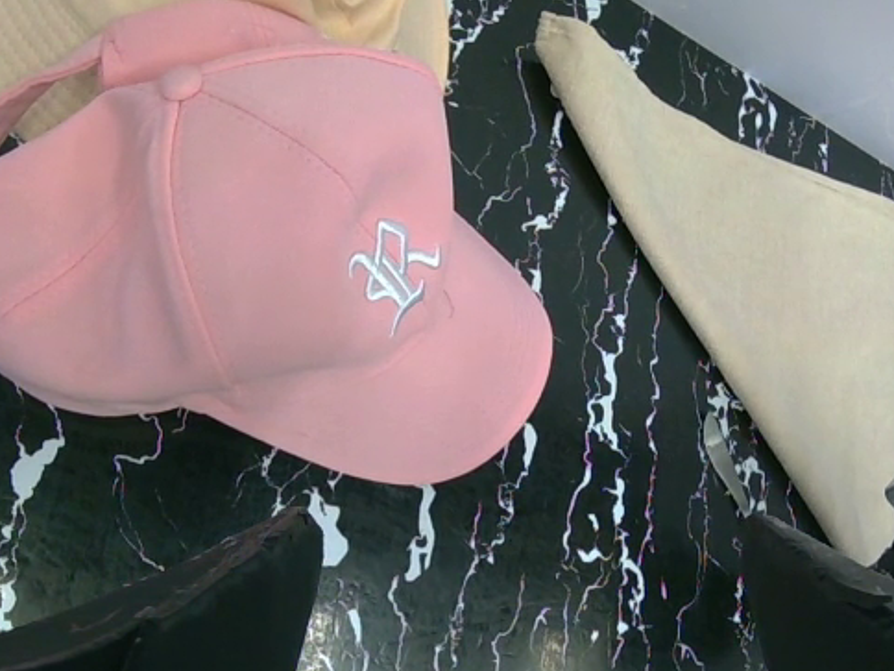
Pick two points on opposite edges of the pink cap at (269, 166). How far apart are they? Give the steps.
Real span ~ 16.7 cm
Edge pixels: (212, 414), (302, 25)
Span in the image = sqrt((302 - 212)**2 + (414 - 25)**2) = 399 px
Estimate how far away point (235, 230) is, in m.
0.251
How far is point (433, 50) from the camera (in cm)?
41.4
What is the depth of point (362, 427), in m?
0.347
